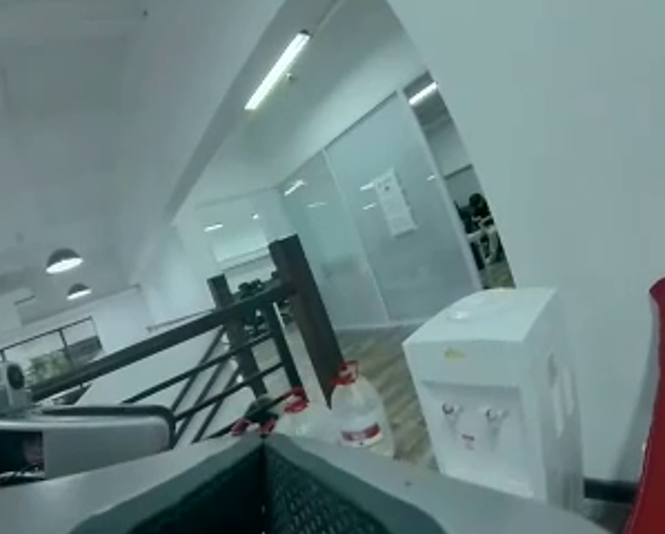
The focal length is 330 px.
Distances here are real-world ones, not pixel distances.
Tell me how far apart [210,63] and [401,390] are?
8.318 ft

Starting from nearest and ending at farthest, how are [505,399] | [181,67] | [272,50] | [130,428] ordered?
[130,428]
[505,399]
[272,50]
[181,67]

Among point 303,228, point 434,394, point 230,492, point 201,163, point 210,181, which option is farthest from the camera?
point 303,228

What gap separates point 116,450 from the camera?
0.16 m

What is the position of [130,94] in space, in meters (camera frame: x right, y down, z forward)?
(-1.999, -1.811, 2.806)

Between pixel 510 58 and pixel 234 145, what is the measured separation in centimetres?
415.6

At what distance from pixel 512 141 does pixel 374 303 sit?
11.641 ft

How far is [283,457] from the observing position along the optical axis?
0.295 ft

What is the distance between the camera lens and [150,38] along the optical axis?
215.6cm

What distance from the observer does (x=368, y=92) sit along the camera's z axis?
3.38 m

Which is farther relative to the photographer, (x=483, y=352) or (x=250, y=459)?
(x=483, y=352)

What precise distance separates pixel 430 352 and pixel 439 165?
2.99 meters

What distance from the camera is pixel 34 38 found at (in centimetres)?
170.9

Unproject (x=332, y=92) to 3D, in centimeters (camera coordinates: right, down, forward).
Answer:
(5.3, -199.1, 362.5)

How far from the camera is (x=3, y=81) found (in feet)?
5.94

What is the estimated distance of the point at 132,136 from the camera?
3108mm

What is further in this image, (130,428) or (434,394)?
(434,394)

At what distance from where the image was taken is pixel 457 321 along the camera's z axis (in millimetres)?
770

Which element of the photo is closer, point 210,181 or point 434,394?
point 434,394

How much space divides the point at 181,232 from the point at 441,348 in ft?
13.08

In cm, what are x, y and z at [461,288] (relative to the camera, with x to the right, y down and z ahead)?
(134.0, 21.4, 347.3)

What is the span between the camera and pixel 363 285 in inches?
172.58

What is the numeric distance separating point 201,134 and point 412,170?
87.36 inches
